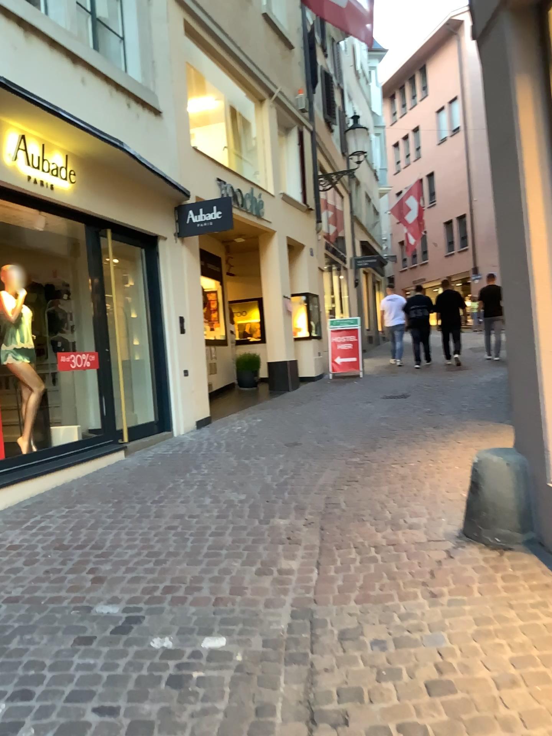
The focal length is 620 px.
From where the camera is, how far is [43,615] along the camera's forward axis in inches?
108

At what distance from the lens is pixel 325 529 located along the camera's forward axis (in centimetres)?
358

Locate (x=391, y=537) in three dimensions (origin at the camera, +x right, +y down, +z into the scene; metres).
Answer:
(0.63, 0.97, 3.35)

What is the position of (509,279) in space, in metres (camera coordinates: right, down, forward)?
(1.17, -0.40, 3.08)

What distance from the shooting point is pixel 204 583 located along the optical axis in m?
2.98

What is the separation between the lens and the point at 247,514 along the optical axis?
155 inches

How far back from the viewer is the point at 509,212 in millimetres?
3004

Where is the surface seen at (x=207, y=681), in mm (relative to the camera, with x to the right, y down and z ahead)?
(-238, 1131, 2166)

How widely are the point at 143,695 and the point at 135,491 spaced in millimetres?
2551

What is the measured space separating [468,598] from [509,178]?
6.39 feet

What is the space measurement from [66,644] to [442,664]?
4.78 feet

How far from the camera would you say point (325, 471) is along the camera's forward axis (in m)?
4.81

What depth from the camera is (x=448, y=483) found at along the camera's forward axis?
417 centimetres

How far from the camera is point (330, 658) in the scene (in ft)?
7.46

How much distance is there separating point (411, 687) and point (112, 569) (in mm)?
1735

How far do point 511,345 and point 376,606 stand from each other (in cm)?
149

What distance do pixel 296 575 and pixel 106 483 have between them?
2337 mm

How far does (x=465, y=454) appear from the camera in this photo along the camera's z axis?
4836 millimetres
